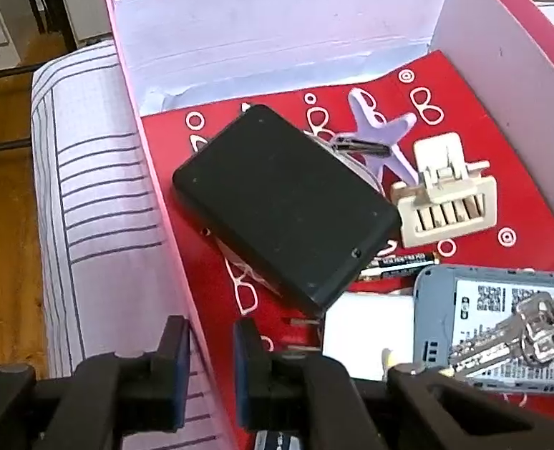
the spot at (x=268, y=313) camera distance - 0.250m
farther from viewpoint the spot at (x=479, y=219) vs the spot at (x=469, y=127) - the spot at (x=469, y=127)
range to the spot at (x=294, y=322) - 0.243m
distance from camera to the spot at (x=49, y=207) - 0.285m
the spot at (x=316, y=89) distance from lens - 0.313m
